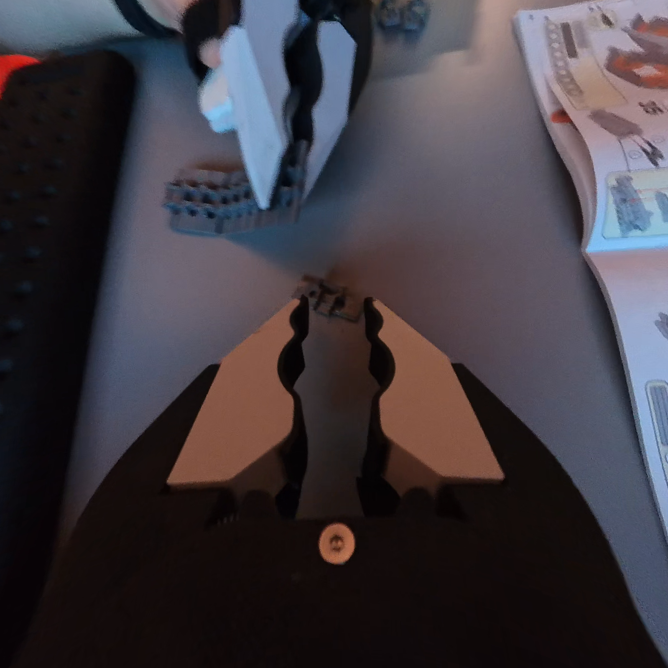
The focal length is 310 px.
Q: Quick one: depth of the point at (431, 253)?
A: 16.7 centimetres
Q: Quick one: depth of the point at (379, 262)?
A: 17.0 centimetres
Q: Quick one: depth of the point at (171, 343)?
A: 17.5 centimetres
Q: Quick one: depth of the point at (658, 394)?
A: 12.9 centimetres
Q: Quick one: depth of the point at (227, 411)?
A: 8.0 centimetres
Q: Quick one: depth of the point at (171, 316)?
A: 18.0 centimetres
